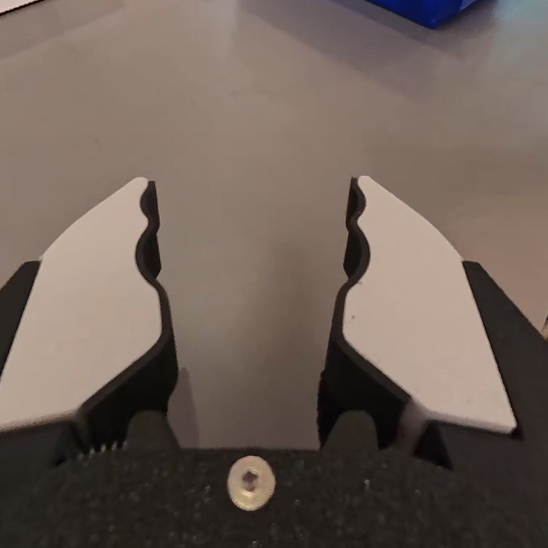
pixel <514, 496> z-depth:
0.059 metres.
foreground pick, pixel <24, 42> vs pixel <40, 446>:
Pixel <40, 446>.
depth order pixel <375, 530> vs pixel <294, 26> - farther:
Pixel <294, 26>.
